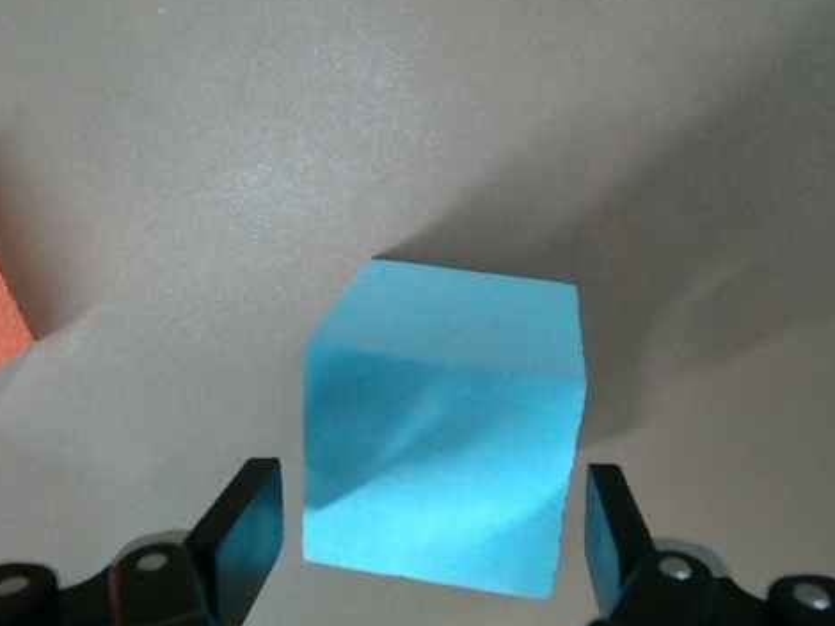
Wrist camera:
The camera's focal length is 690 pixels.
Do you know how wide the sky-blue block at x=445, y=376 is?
approximately 0.059 metres
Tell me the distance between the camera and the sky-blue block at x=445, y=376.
approximately 0.146 metres
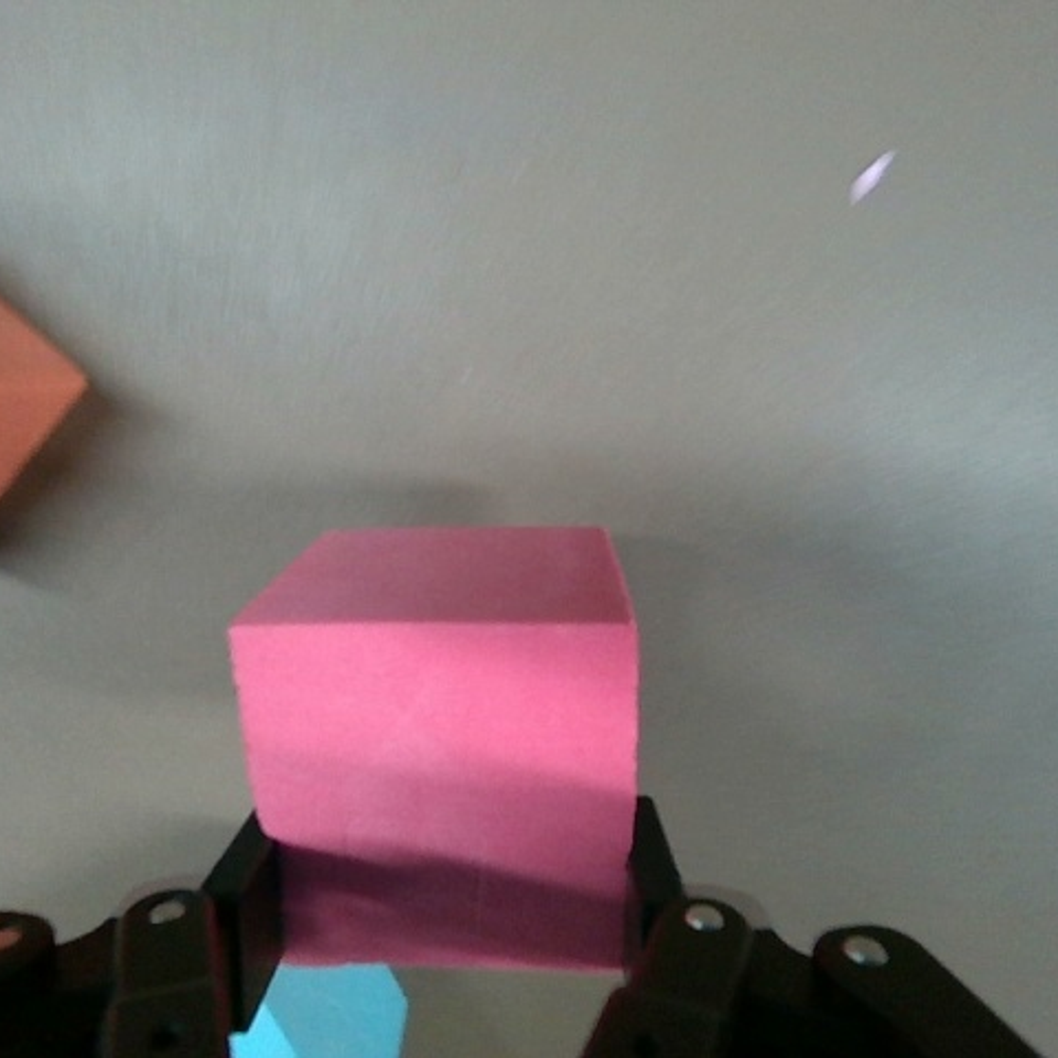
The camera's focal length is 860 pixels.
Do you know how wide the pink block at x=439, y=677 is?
approximately 0.059 metres
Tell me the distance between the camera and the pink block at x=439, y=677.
approximately 0.125 metres
